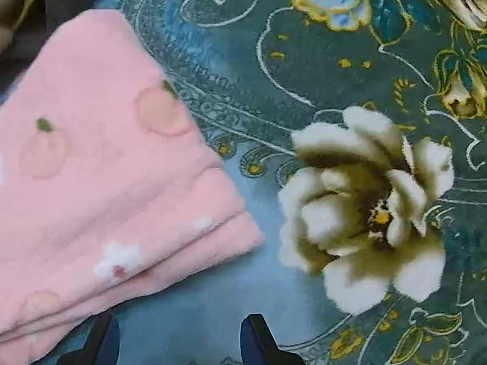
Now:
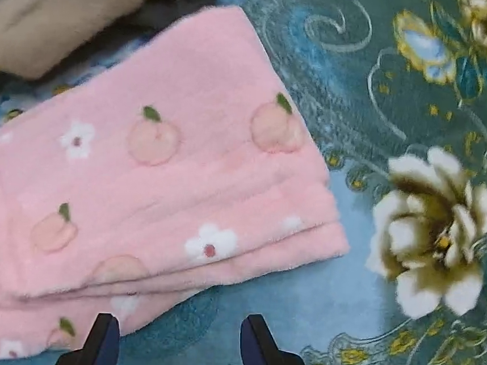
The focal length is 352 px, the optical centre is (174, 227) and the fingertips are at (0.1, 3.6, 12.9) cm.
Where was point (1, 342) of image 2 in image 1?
out of view
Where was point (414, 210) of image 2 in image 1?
[333, 187]
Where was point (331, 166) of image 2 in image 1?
[222, 155]
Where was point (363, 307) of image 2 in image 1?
[285, 308]
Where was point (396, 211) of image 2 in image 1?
[308, 192]
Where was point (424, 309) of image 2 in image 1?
[368, 301]
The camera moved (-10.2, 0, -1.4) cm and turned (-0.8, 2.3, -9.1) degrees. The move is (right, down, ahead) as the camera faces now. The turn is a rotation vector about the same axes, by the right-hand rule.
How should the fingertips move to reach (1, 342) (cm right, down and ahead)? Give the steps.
Same point in image 1: out of view, so can't triangulate
Depth by eye ≈ 29.8 cm
Right of the camera ≈ -16.8 cm
Down from the camera ≈ 11.2 cm
Offset = (right, down, depth) - fingertips = (-16.8, 11.2, 29.8) - (0.1, 3.6, 12.9) = (-16.9, 7.6, 16.9) cm
Is that point where the fingertips would close? no
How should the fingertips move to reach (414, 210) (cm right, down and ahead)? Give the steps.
Same point in image 1: (333, 187)
Lens distortion: too large to triangulate
Depth by eye ≈ 26.3 cm
Right of the camera ≈ 21.6 cm
Down from the camera ≈ -1.5 cm
Offset = (right, down, depth) - fingertips = (21.6, -1.5, 26.3) - (0.1, 3.6, 12.9) = (21.5, -5.1, 13.4) cm
Is that point where the fingertips would close? no
